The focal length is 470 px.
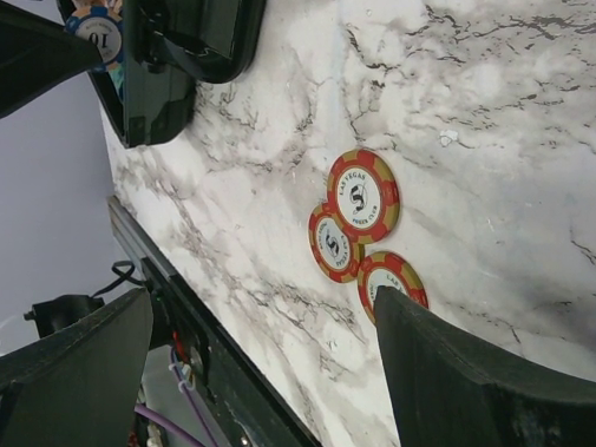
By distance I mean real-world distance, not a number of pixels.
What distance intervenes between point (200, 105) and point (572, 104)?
0.256 m

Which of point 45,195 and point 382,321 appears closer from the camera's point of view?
point 382,321

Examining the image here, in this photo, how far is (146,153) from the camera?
0.483 m

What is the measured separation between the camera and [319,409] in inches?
11.27

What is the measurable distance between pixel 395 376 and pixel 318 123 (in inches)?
5.08

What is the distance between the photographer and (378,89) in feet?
0.586

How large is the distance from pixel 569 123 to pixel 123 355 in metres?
0.131

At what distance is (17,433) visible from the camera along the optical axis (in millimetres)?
70

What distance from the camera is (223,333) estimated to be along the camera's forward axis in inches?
17.46

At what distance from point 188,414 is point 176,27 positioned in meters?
0.513

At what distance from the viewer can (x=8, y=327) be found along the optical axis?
1.415ft

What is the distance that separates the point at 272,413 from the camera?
36.0cm

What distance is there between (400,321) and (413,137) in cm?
7.8

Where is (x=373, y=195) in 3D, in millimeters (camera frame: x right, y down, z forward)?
(30, -11, 190)

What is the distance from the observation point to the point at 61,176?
0.690 meters

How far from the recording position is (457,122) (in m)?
0.152

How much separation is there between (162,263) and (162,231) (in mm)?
64

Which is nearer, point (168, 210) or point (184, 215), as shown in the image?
point (184, 215)

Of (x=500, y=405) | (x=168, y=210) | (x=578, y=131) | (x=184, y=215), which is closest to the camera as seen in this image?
(x=500, y=405)

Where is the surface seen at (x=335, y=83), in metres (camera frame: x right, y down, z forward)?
(0.016, -0.059, 0.199)

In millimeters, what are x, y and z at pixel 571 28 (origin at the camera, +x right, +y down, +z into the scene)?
(68, -48, 118)

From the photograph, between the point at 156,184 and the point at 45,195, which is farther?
the point at 45,195

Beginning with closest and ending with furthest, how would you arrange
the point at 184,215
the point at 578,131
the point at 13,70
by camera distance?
1. the point at 578,131
2. the point at 13,70
3. the point at 184,215
